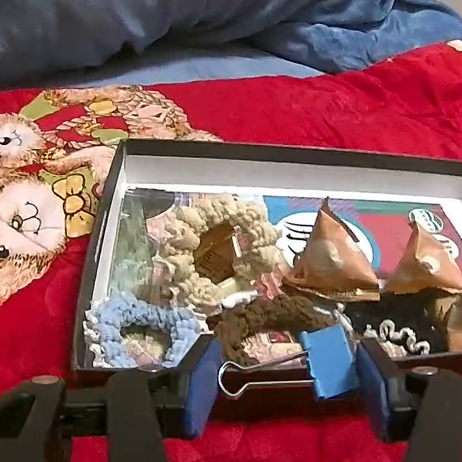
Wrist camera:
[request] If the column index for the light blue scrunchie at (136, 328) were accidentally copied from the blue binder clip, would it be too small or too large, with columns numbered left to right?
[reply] too large
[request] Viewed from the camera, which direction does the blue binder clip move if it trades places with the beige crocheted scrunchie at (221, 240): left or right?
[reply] left
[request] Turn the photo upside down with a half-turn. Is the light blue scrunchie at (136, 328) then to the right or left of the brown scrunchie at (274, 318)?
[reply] right
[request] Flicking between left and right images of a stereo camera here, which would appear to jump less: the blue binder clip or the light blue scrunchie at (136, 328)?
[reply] the light blue scrunchie
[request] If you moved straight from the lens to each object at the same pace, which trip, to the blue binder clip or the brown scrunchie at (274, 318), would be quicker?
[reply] the blue binder clip
